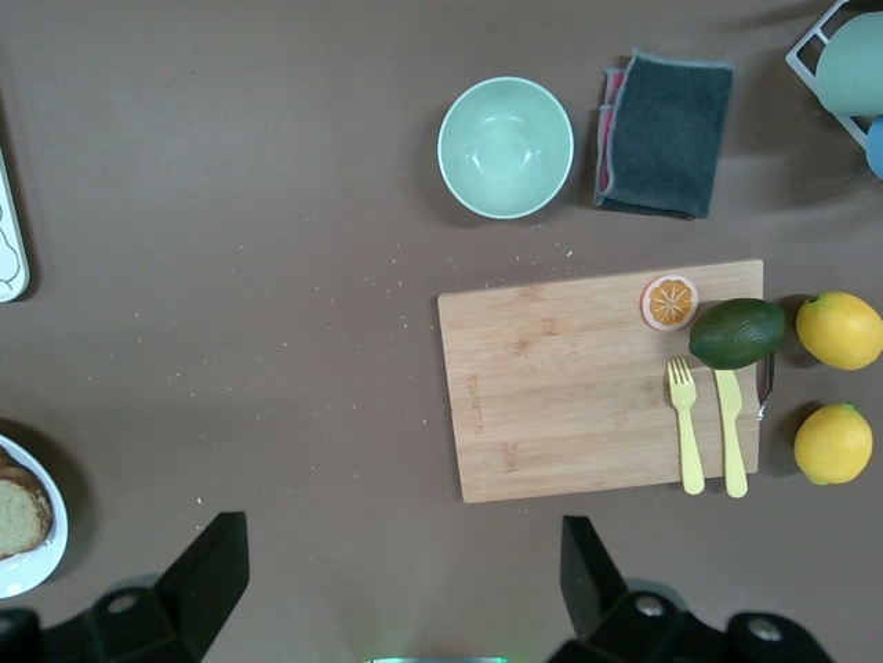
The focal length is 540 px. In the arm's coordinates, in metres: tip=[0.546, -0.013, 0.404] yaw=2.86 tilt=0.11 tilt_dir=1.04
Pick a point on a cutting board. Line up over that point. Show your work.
Cutting board: at (562, 410)
Spot straight below the gripper: (440, 308)
Error right in the image ≈ 0.129 m
Error up in the image ≈ -0.112 m
Image right, in the arm's axes = (cos(yaw), sin(yaw)) = (cos(2.86), sin(2.86)) = (-0.961, 0.278)
Image up, in the arm's axes = (-sin(yaw), cos(yaw)) = (-0.278, -0.961)
Move = error right * image right + error up * image up = 0.129 * (-0.961, 0.278) + (-0.112) * (-0.278, -0.961) = (-0.093, 0.143) m
Goal = tip + move = (0.546, -0.013) + (-0.093, 0.143) = (0.453, 0.130) m
Distance to move = sqrt((-0.093)^2 + 0.143^2) = 0.171 m
Lined up before the move (within 0.02 m)? 0.171 >= 0.02, so no
